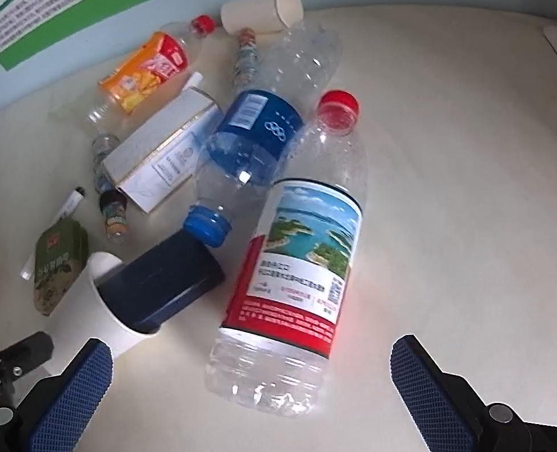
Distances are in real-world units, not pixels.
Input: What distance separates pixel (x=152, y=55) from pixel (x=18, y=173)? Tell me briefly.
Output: Just about 0.308 meters.
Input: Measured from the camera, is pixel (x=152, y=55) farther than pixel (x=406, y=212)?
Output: yes
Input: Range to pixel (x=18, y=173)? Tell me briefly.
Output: 0.455 meters or so.
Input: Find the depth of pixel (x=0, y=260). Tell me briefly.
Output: The camera is 0.362 meters from pixel (x=0, y=260).
